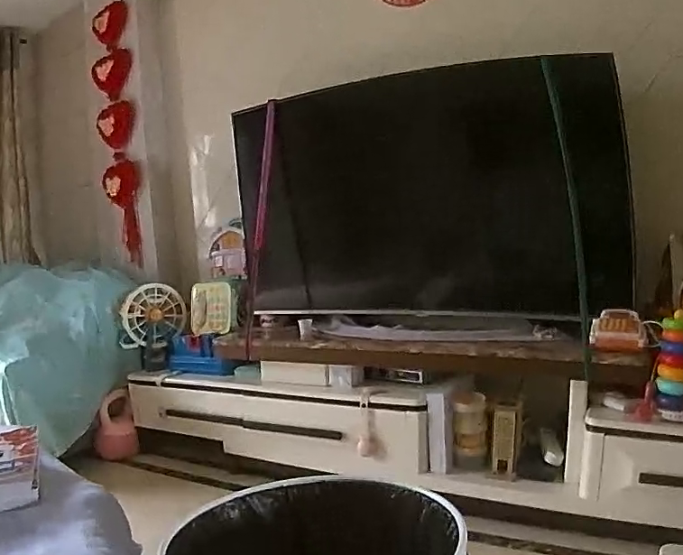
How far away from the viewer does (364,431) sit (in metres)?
1.376

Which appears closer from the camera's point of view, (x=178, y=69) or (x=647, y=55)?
(x=647, y=55)

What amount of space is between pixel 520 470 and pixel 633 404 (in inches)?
13.36

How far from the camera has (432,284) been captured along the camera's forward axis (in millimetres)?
1485

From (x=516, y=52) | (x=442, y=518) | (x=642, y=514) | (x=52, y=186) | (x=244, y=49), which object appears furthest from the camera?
(x=52, y=186)

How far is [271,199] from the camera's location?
1689 mm

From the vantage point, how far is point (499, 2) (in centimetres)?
150.3

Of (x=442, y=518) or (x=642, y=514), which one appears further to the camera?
(x=642, y=514)

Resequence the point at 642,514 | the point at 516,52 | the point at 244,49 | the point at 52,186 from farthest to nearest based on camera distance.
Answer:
the point at 52,186, the point at 244,49, the point at 516,52, the point at 642,514

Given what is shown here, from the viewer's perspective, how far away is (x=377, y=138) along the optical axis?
1522mm

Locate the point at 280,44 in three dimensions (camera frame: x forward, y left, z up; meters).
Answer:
(1.843, 0.185, 0.836)

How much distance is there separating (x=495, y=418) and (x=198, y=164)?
4.649 ft

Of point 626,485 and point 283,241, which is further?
point 283,241

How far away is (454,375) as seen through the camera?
1.436 m

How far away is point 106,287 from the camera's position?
191.3 centimetres

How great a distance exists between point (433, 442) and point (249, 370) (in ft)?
2.056

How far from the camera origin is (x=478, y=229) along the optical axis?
4.626 ft

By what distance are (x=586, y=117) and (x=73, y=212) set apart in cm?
211.6

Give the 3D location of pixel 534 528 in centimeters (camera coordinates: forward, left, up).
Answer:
(117.2, -48.0, -56.5)

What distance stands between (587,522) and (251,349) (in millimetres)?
1025

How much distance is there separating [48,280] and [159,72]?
95.4 cm

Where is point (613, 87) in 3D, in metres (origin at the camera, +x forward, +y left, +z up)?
(1.200, -0.666, 0.501)

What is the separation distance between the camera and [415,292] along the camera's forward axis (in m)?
1.509
